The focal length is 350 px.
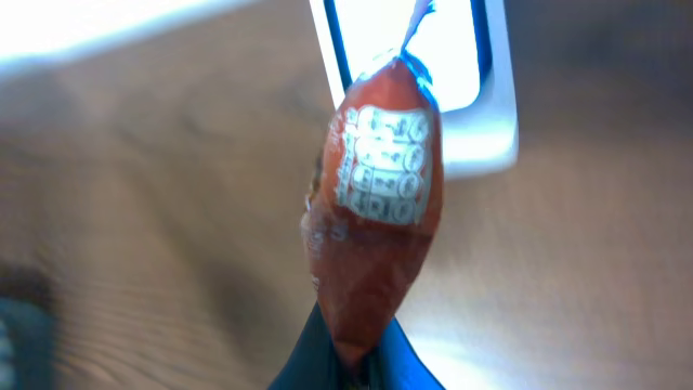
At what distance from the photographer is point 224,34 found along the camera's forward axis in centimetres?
28.2

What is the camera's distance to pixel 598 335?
19.6 centimetres

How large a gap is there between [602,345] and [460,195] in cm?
11.3

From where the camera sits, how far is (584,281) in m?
0.20

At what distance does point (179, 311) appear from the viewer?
0.989ft

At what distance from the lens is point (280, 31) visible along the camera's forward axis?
264mm

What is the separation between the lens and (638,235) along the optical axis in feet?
0.62

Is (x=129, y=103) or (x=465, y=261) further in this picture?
(x=129, y=103)

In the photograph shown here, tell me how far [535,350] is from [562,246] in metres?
0.06

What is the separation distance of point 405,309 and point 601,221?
0.414 feet

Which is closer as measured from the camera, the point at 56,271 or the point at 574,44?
the point at 574,44

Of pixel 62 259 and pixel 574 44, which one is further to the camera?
pixel 62 259

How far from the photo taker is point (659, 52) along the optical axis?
185 millimetres

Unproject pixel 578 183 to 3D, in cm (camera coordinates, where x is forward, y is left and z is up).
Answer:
(19.9, -13.4, 0.6)

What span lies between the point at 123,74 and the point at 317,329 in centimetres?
34.9

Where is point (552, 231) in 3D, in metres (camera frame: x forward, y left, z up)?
(0.203, -0.122, -0.022)

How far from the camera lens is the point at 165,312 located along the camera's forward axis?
0.31 meters
